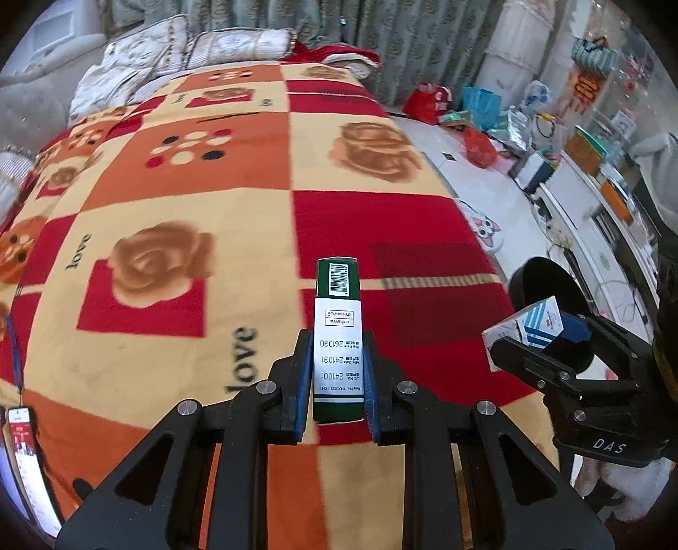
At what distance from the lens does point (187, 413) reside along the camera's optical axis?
6.2cm

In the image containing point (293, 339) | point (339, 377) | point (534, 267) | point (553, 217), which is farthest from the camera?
point (553, 217)

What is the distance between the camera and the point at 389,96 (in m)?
1.74

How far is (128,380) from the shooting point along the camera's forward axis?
0.498ft

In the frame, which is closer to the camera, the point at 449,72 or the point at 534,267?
the point at 534,267

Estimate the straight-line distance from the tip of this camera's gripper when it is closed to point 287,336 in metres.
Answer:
0.08

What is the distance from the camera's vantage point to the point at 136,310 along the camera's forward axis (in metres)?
0.19

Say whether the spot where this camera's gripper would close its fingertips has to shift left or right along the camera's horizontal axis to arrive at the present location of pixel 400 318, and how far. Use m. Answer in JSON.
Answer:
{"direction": "right", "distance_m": 0.056}

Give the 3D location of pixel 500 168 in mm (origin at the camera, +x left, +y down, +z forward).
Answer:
(-1189, -781, 1491)

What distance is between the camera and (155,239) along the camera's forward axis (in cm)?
22.9

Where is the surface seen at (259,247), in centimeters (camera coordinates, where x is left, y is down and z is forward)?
(7.2, -2.8, 24.1)

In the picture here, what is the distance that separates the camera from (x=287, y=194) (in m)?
0.29

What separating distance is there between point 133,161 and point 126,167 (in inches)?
0.65

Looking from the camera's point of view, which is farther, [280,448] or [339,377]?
[280,448]

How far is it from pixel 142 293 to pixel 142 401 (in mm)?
100

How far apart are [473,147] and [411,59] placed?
2.993 ft

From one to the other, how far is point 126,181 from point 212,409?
1.262 feet

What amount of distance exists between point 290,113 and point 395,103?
187.2 centimetres

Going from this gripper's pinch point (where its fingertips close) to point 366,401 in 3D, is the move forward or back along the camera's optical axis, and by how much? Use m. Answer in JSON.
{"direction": "back", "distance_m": 0.045}

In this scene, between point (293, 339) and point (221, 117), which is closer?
point (293, 339)

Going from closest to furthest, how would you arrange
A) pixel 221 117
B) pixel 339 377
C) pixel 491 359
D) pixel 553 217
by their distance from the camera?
1. pixel 339 377
2. pixel 491 359
3. pixel 221 117
4. pixel 553 217

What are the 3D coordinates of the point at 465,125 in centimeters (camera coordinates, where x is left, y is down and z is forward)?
(-100.5, -116.6, 158.7)

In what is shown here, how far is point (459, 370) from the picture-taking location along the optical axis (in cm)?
20.0

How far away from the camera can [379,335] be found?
20.9 cm

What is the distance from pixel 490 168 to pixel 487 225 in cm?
104.8

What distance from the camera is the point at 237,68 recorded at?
0.65m

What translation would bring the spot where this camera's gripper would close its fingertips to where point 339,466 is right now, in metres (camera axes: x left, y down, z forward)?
(-0.003, 0.096, 0.015)
